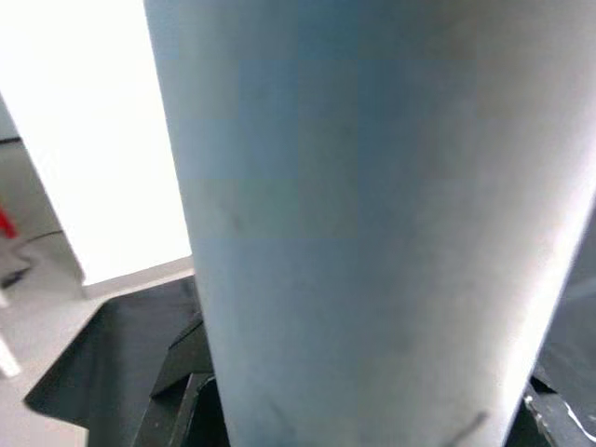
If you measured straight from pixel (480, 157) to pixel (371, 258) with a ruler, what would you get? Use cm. 1.6cm
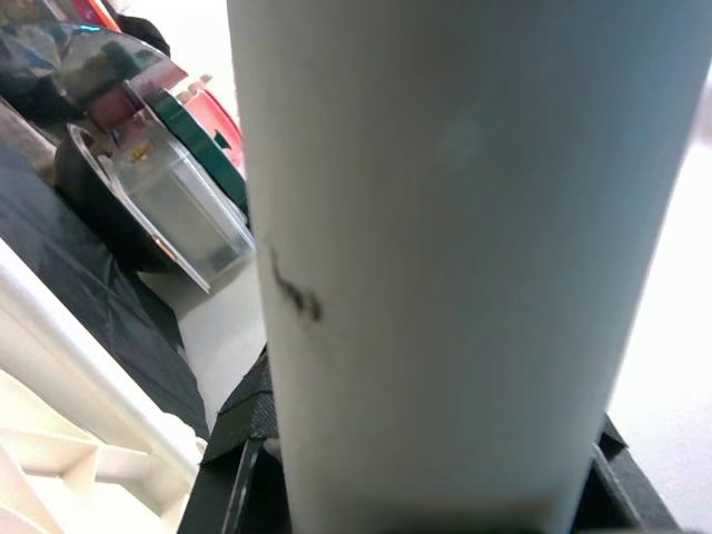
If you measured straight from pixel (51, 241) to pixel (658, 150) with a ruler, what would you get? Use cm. 66.1cm
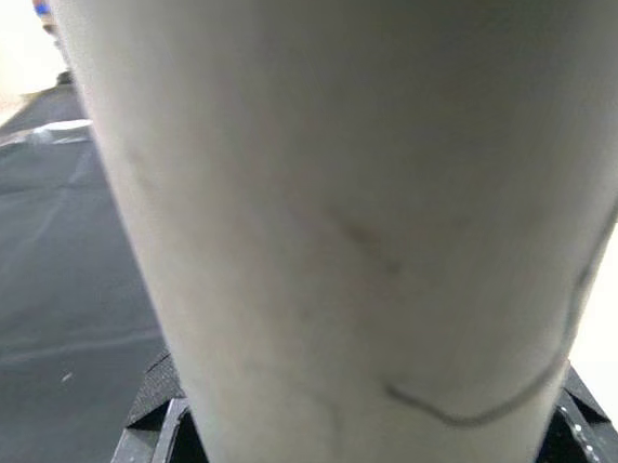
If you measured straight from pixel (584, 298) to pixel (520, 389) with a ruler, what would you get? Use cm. 1.5cm
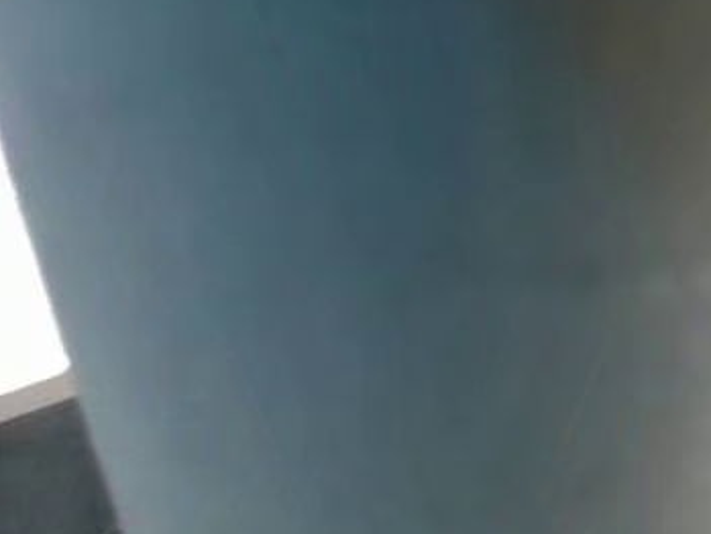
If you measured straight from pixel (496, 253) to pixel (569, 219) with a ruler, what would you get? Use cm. 0.4cm
